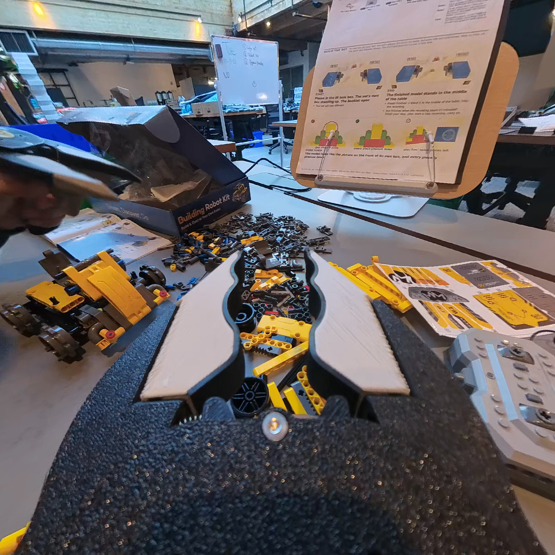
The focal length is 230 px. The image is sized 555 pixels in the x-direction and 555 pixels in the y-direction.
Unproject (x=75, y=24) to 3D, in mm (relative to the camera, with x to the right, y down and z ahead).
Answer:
(-4110, -5139, 4734)

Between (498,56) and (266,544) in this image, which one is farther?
(498,56)

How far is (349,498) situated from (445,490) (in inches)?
0.71

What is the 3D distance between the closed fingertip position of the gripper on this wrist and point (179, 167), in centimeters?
52.5

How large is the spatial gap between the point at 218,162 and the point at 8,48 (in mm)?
7777

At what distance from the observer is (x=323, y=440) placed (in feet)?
0.162

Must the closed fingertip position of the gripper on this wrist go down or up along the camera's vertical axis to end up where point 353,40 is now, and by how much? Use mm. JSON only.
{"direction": "up", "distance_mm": 431}

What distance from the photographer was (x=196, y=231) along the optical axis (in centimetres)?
46.5

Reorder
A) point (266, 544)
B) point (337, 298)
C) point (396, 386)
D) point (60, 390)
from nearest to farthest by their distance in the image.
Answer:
1. point (266, 544)
2. point (396, 386)
3. point (337, 298)
4. point (60, 390)

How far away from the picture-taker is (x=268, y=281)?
1.043 feet

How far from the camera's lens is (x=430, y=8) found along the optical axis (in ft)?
1.309

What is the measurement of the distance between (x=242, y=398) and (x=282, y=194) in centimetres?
55.3

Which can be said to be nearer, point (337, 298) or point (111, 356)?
point (337, 298)

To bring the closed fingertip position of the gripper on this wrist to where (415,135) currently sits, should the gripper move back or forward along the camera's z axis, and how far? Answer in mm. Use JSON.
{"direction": "forward", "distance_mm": 256}

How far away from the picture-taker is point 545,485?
0.132m

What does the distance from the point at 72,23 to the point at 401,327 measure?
8100 mm

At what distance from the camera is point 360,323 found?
0.084m

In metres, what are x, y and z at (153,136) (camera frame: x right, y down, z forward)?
(-0.271, -0.307, 0.509)

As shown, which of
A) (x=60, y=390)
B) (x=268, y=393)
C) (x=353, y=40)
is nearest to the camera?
(x=268, y=393)

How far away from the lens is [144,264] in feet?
1.235

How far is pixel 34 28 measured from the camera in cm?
447.3

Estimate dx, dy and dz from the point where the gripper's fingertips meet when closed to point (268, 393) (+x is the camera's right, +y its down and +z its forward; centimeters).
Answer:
(-0.7, 10.3, 2.5)

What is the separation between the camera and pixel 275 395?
19.0cm

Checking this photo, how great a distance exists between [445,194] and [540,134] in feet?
4.091

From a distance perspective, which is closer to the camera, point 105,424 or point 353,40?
point 105,424

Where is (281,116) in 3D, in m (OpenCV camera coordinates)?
(0.050, -2.245, 3.243)

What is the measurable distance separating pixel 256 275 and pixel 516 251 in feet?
1.293
